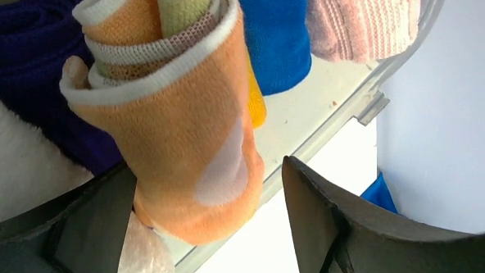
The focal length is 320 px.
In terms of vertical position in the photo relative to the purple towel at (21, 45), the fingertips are further down.
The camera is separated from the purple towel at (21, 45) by 0.122 m.
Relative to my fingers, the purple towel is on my left.
